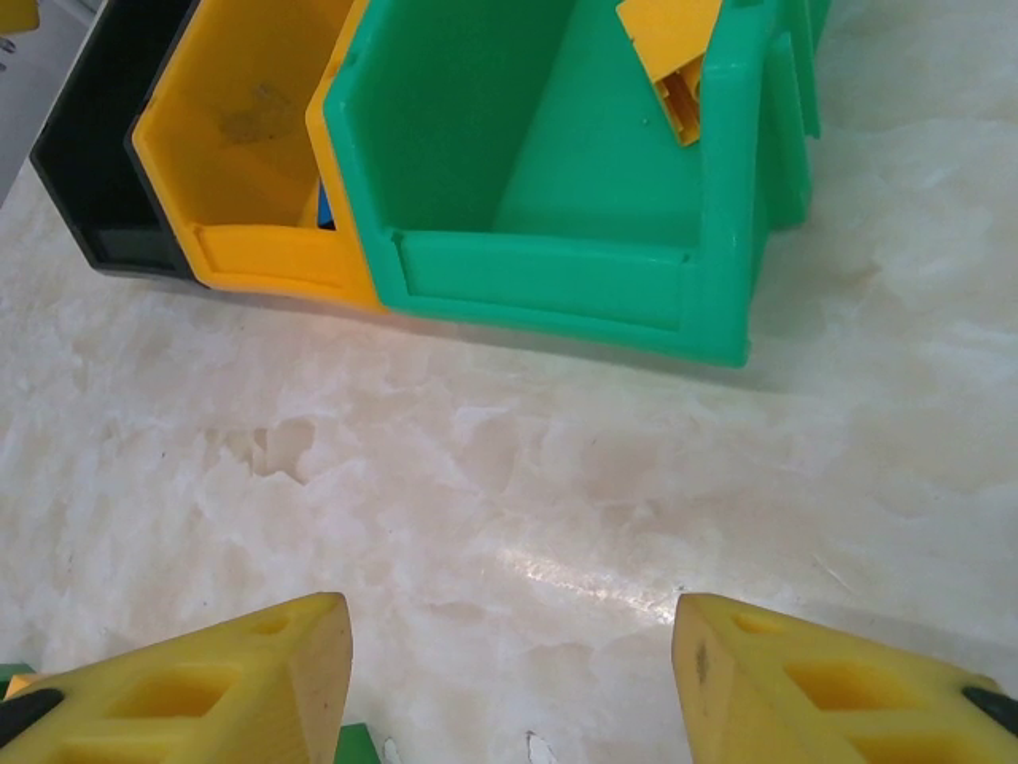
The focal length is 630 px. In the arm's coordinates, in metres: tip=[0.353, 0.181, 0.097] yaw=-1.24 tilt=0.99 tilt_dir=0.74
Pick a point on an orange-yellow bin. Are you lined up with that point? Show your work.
Orange-yellow bin: at (220, 142)
Where the gripper would land, going straight down: (684, 643)
Offset right in the image ≈ -0.158 m
Offset up in the image ≈ 0.203 m
Image right, in the arm's axes = (cos(yaw), sin(yaw)) = (cos(-1.24), sin(-1.24)) = (0.325, -0.946)
Image up, in the arm's axes = (-sin(yaw), cos(yaw)) = (0.946, 0.325)
Move = offset right * image right + offset up * image up = -0.158 * (0.325, -0.946) + 0.203 * (0.946, 0.325) = (0.141, 0.215) m
New position = tip + move = (0.353, 0.181) + (0.141, 0.215) = (0.494, 0.396) m
Length of the move = sqrt(0.141^2 + 0.215^2) = 0.257 m
Lined up (within 0.02 m)? 0.257 >= 0.02, so no
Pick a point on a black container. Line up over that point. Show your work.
Black container: at (83, 166)
Where the gripper would land, going straight down: (684, 643)
Offset right in the image ≈ -0.273 m
Offset up in the image ≈ 0.242 m
Image right, in the arm's axes = (cos(yaw), sin(yaw)) = (cos(-1.24), sin(-1.24)) = (0.325, -0.946)
Image up, in the arm's axes = (-sin(yaw), cos(yaw)) = (0.946, 0.325)
Move = offset right * image right + offset up * image up = -0.273 * (0.325, -0.946) + 0.242 * (0.946, 0.325) = (0.140, 0.337) m
New position = tip + move = (0.353, 0.181) + (0.140, 0.337) = (0.493, 0.518) m
Length of the move = sqrt(0.140^2 + 0.337^2) = 0.365 m
Already lined up (within 0.02 m)? 0.365 >= 0.02, so no
